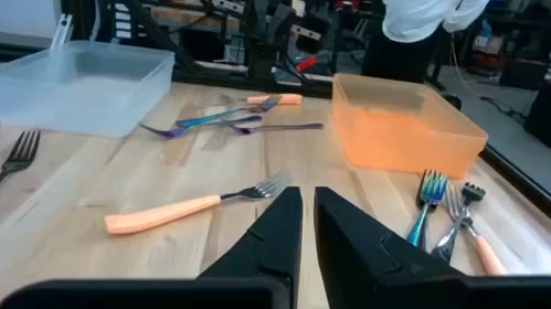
Query: If the orange handle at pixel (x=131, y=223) were slid sideways to the farther side edge of the photo, which edge would it reach, right or left?
Result: right
Query: Which half, top or bottom, does the orange handle occupy after the frame is given a three-quarter turn clockwise?
Result: bottom
